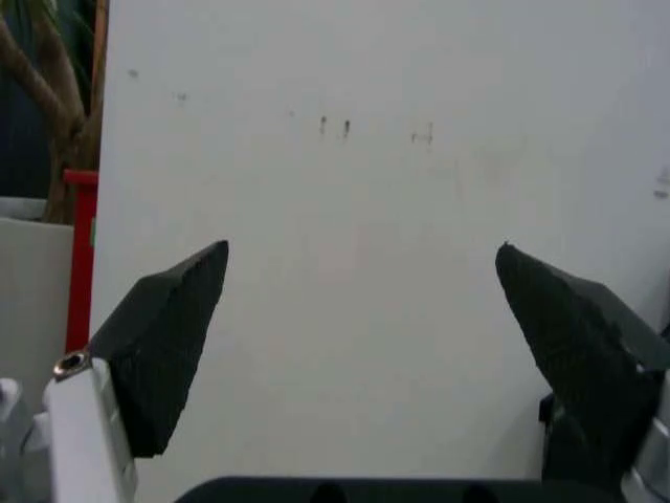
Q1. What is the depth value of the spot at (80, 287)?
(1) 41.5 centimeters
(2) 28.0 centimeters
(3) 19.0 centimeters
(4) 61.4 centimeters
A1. 4

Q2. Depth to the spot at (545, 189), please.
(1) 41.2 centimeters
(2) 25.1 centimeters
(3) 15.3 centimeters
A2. 1

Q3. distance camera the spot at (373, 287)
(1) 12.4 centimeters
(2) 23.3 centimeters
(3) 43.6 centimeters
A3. 3

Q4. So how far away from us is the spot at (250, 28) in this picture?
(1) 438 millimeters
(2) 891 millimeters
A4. 1

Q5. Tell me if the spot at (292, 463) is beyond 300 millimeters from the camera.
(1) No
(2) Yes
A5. 2

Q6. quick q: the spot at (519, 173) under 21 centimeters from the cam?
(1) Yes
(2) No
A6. 2

